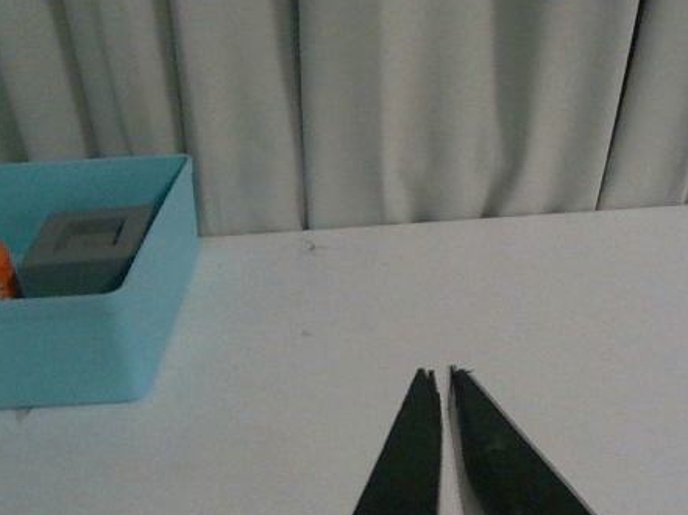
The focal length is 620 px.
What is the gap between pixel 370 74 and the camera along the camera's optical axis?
0.57m

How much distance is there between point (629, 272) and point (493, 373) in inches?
7.94

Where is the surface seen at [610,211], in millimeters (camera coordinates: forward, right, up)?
(683, 299, 52)

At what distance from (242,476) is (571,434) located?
0.738 ft

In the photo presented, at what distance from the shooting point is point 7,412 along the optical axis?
1.536 feet

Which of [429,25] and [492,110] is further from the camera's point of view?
[492,110]

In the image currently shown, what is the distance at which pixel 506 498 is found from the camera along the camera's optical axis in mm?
70

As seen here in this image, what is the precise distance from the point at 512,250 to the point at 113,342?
386 mm

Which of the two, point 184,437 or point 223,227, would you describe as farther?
point 223,227

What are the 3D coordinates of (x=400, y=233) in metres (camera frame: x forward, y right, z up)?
(0.664, 0.060, 0.026)

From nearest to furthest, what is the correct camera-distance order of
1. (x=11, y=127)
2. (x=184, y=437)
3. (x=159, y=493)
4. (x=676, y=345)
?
(x=159, y=493), (x=184, y=437), (x=676, y=345), (x=11, y=127)

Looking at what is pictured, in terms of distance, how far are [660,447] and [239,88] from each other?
45.7 centimetres

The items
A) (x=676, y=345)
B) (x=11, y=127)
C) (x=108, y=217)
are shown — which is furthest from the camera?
(x=11, y=127)

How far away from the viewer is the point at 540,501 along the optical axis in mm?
69

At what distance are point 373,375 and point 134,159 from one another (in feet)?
1.03

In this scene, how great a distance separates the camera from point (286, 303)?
0.57m

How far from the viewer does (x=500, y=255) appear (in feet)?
2.03

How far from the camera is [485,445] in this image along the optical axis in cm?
7.9

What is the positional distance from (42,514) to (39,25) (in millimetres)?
400

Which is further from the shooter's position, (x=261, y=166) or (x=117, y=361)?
(x=261, y=166)

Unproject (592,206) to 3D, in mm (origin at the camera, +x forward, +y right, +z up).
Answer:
(673, 274, 56)

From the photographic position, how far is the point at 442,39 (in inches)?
22.41

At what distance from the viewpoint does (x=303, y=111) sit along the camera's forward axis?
600 mm
